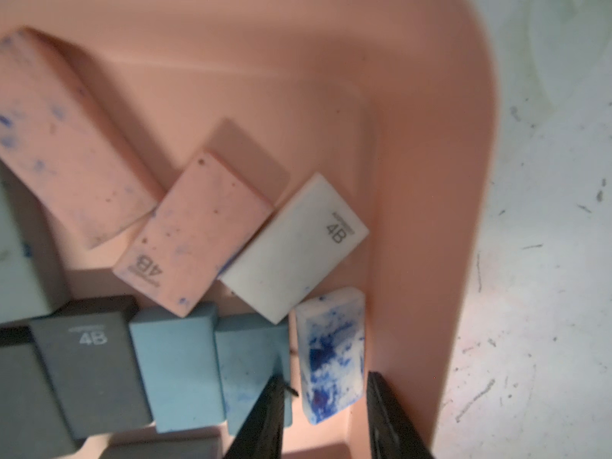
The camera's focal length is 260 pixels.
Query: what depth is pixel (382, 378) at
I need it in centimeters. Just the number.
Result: 8.7
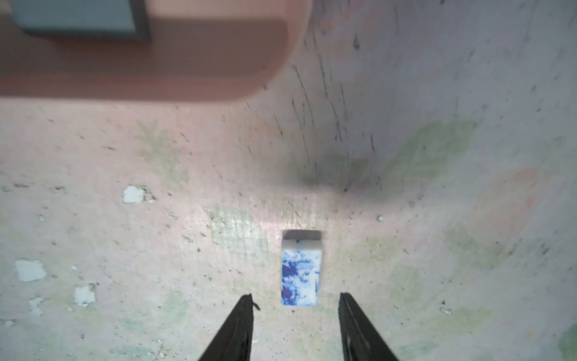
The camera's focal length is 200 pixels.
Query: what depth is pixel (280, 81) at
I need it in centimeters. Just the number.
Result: 9.7
